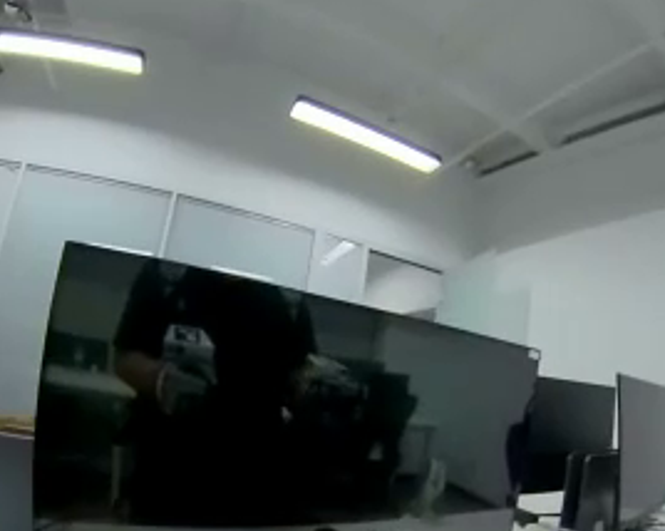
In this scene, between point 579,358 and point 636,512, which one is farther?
point 579,358

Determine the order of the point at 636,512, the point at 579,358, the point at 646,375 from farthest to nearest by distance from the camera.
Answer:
the point at 579,358 > the point at 646,375 > the point at 636,512

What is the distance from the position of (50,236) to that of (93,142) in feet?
2.647

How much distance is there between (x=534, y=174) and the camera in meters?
3.456

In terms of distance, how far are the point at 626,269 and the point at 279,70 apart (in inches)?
126.99

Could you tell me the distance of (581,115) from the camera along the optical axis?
9.682 feet

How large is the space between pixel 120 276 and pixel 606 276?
9.975 feet

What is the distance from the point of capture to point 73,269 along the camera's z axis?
0.995 ft

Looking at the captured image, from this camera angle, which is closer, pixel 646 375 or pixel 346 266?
pixel 646 375

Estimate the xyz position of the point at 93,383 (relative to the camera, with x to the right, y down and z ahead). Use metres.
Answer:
(-0.213, 0.094, 0.287)

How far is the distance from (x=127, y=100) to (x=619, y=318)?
4094 mm

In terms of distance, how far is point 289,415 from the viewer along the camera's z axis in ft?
1.121

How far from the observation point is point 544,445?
0.949 m

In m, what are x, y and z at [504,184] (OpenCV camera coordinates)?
(1.806, -0.914, 3.816)

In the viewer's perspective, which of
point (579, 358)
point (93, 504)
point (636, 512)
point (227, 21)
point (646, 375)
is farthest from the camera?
point (227, 21)

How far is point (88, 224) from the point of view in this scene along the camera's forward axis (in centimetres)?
258.9

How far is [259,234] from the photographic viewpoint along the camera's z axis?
308.3 centimetres

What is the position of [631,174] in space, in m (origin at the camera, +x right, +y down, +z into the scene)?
(2.284, -0.822, 2.471)

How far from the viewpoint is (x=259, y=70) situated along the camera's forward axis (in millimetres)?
3301

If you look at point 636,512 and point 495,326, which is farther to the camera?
point 495,326

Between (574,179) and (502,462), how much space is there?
3.343m

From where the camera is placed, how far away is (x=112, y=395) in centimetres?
29.1

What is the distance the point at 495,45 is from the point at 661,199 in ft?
5.392
